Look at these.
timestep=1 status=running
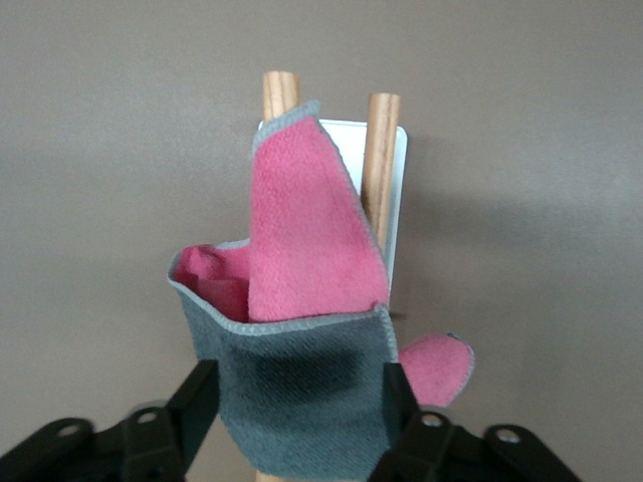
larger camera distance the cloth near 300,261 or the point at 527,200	the point at 527,200
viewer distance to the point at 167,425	4.4 inches
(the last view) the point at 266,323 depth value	6.4 inches
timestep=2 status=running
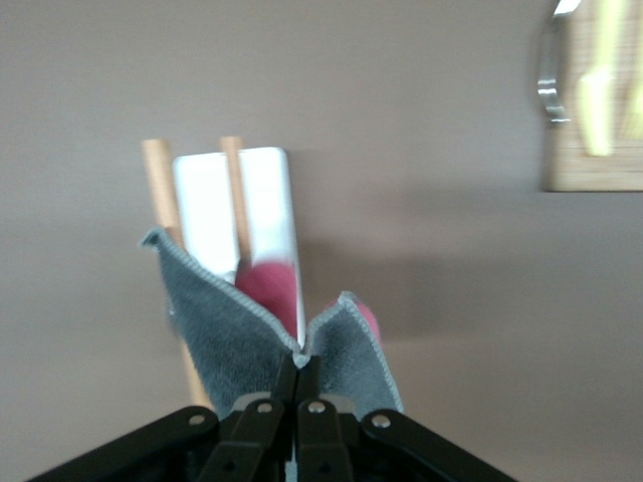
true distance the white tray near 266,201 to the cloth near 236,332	7.7 inches
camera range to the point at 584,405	16.7 inches
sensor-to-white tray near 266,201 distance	14.8 inches
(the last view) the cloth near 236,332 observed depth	8.0 inches
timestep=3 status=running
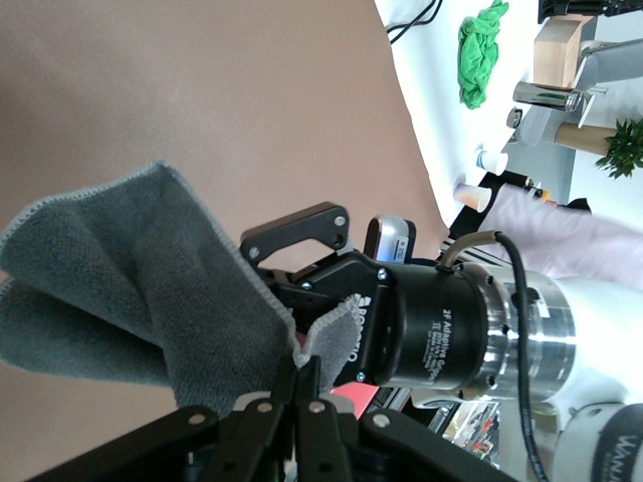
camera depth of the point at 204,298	6.6 inches
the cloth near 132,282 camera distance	6.9 inches
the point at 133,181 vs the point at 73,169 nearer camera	the point at 133,181
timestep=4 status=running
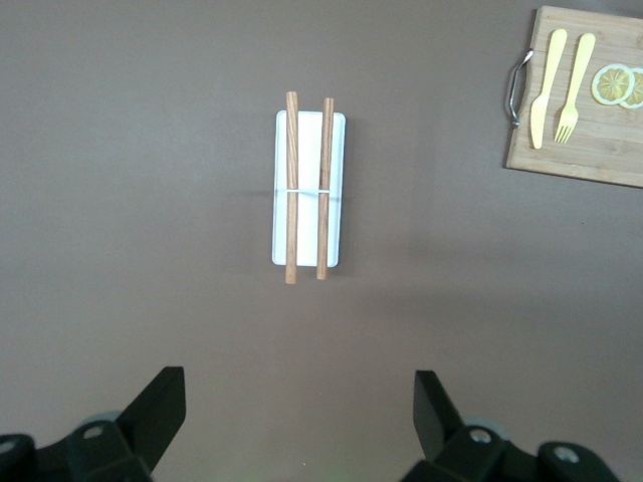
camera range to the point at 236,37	23.2 inches
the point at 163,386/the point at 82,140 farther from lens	the point at 82,140
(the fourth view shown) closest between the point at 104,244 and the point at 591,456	the point at 591,456
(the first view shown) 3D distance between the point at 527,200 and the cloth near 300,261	8.1 inches
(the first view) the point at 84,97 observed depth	11.3 inches
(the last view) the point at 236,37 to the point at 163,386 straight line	23.2 inches
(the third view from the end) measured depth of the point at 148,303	16.1 inches
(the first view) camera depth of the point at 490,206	11.4 inches
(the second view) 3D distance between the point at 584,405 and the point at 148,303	19.1 inches
